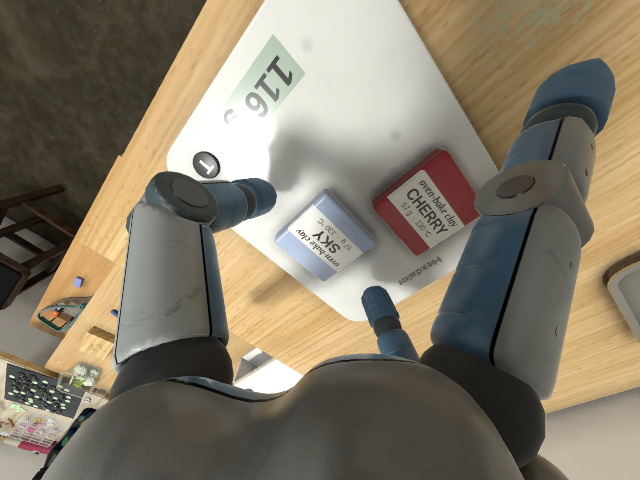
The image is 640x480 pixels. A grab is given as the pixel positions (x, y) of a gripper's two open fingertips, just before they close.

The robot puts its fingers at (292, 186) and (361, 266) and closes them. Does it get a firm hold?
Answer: Yes

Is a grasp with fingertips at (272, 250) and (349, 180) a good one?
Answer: Yes

